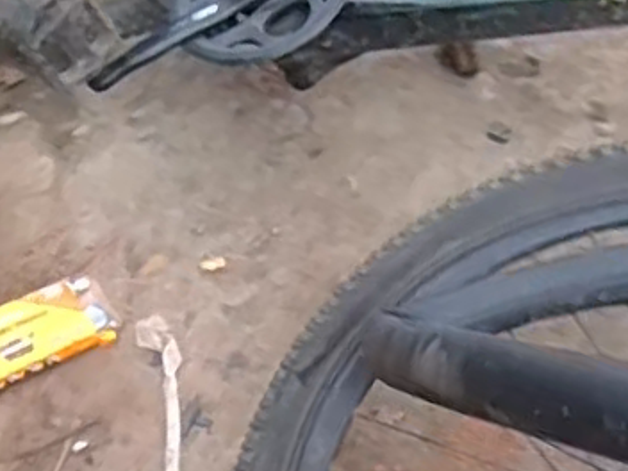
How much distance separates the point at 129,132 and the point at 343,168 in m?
0.24

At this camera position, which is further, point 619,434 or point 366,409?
point 366,409

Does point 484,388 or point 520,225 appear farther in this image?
point 520,225

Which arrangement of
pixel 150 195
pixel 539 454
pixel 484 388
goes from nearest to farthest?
pixel 484 388 → pixel 539 454 → pixel 150 195

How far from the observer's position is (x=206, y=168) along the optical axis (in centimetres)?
105.5

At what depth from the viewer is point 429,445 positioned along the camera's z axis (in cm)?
82.3

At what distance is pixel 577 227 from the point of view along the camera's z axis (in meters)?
0.77

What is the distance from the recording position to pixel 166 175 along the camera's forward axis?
1044 mm

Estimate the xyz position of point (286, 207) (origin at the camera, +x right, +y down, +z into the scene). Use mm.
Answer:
(-28, -28, 1012)

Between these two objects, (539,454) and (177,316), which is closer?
(539,454)

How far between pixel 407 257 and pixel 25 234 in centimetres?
41.4

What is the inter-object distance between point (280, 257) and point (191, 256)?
87 mm

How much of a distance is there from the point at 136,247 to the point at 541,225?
0.40m

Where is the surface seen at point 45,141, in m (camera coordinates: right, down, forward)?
(-0.290, -0.102, 1.074)

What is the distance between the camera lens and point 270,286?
94.1 centimetres

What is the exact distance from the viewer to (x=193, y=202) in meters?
1.02

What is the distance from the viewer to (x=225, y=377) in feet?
2.86

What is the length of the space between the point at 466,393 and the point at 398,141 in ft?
2.04

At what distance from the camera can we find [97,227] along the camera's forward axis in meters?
0.99

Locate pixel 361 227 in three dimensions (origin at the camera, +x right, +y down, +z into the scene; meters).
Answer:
(0.046, -0.008, 0.992)

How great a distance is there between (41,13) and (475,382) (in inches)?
20.80

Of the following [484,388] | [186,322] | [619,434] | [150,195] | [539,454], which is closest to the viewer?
[619,434]

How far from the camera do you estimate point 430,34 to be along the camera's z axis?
946 mm
